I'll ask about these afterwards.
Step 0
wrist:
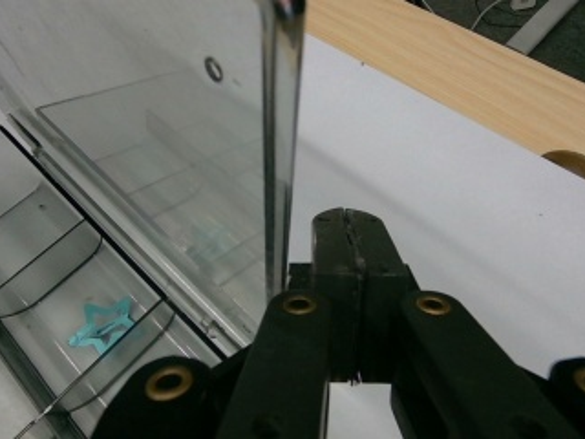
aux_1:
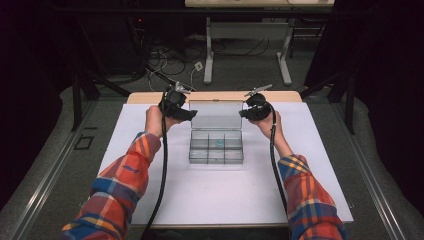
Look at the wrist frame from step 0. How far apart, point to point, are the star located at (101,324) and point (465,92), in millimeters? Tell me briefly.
~266 millimeters
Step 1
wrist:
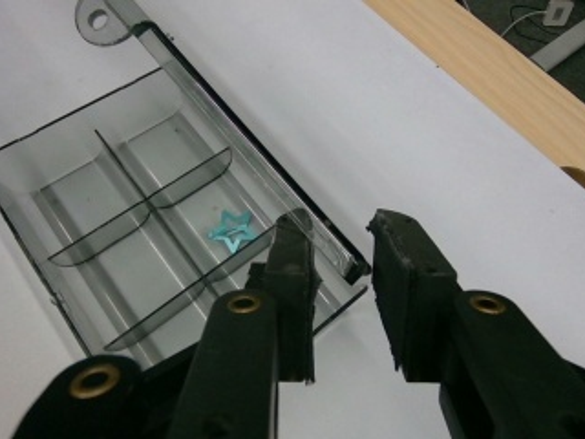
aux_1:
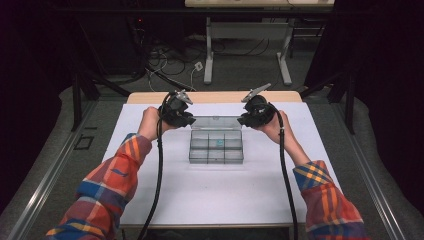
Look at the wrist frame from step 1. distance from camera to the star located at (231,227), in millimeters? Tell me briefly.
Somewhere near 253 millimeters.
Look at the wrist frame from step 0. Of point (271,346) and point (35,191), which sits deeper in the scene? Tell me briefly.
Point (35,191) is more distant.
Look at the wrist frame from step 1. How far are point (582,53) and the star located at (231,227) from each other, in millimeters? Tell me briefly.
Best guess: 1482 millimeters.
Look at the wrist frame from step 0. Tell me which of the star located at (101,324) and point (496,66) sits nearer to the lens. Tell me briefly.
The star located at (101,324).
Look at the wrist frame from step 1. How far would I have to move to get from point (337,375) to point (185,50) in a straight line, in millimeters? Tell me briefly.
Close to 260 millimeters.
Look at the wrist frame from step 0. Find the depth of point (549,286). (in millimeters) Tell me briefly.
Maybe 184 millimeters.
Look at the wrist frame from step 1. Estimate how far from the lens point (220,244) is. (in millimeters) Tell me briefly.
Depth: 249 millimeters.
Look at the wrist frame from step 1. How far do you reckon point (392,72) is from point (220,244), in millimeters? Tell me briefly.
~193 millimeters
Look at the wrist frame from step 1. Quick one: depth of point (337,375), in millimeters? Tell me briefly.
About 225 millimeters from the camera.
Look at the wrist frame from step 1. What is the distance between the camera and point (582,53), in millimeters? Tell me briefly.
Depth: 1230 millimeters.
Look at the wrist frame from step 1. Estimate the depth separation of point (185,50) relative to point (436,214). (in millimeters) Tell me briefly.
It's 45 millimeters farther away.
